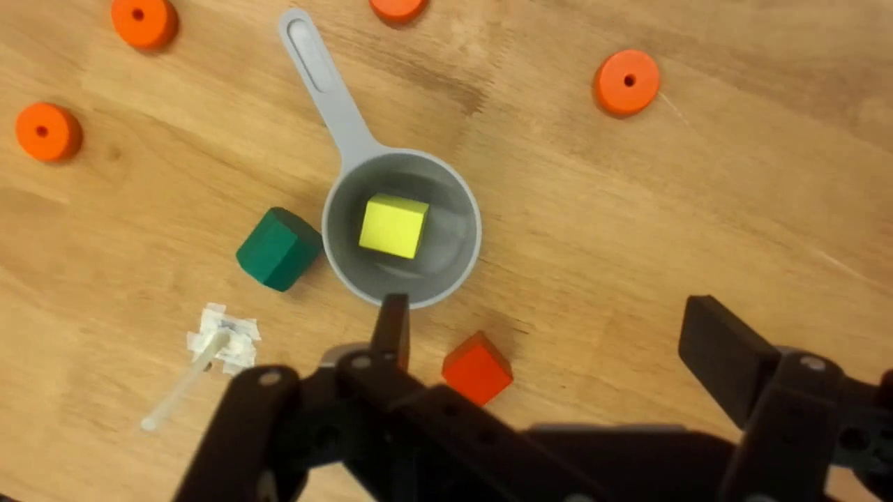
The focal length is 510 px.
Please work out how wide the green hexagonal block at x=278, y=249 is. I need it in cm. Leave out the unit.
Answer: 3.9
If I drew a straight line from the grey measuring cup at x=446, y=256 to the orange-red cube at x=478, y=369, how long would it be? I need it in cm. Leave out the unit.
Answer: 7.4
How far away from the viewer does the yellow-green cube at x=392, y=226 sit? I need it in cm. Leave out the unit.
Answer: 29.9
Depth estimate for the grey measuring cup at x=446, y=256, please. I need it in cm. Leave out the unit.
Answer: 32.8
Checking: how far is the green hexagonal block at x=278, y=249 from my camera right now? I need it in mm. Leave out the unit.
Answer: 298
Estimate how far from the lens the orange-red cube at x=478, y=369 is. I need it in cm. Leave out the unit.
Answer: 30.9
